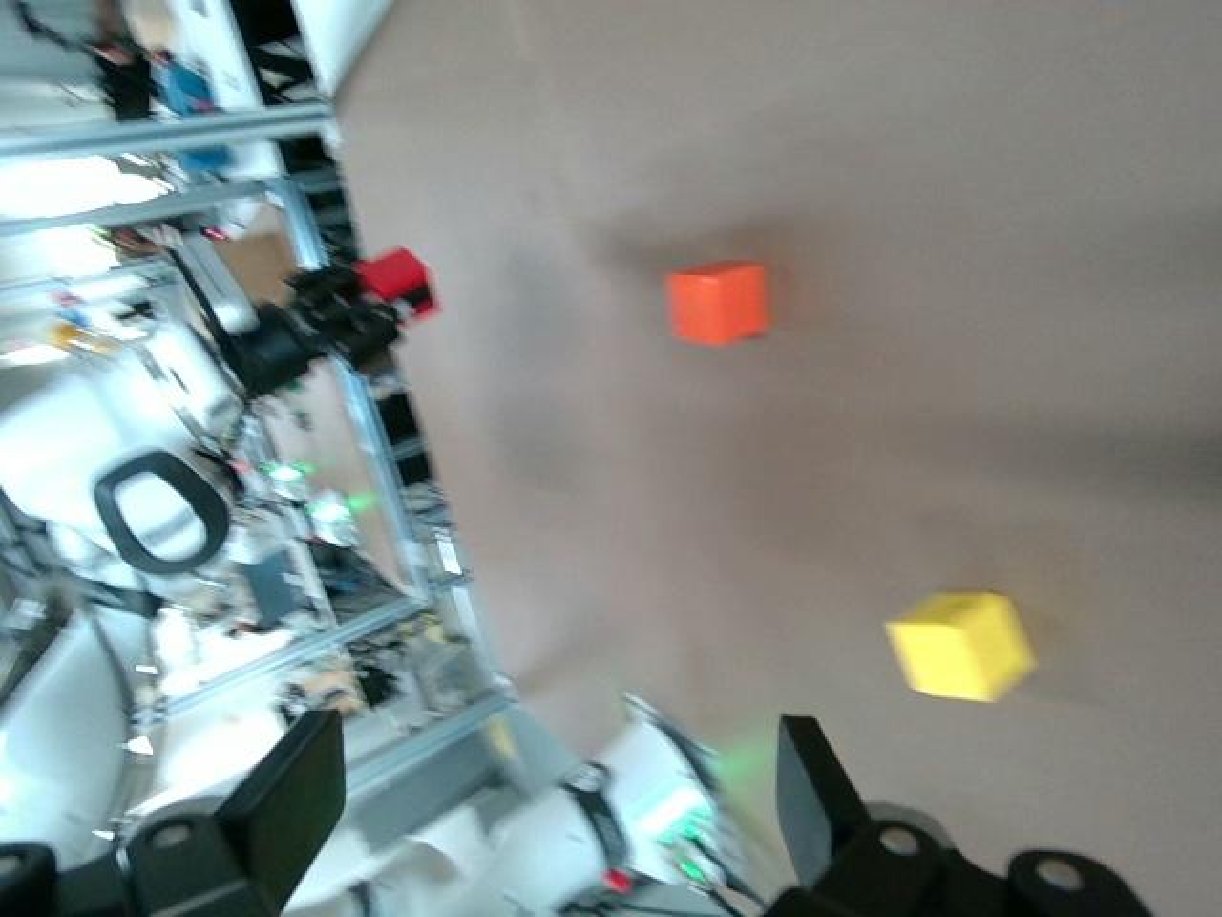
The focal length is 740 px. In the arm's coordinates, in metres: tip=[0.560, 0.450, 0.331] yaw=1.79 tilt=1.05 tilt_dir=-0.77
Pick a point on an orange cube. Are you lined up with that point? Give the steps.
Orange cube: at (718, 300)
Where the gripper would land, going straight down: (1213, 345)
Offset right in the picture: about -0.265 m
Offset up in the picture: about -0.059 m (measured parallel to the ground, though from here the point appears above the landing spot)
Picture right, in the arm's axes = (cos(yaw), sin(yaw)) = (cos(1.79), sin(1.79)) = (-0.217, 0.976)
Picture up, in the arm's axes = (-sin(yaw), cos(yaw)) = (-0.976, -0.217)
Move = offset right * picture right + offset up * picture up = -0.265 * (-0.217, 0.976) + (-0.059) * (-0.976, -0.217) = (0.115, -0.246) m
New position = tip + move = (0.560, 0.450) + (0.115, -0.246) = (0.675, 0.204) m
Distance to move = sqrt(0.115^2 + (-0.246)^2) = 0.272 m
Lined up (within 0.02 m)? 0.272 >= 0.02, so no
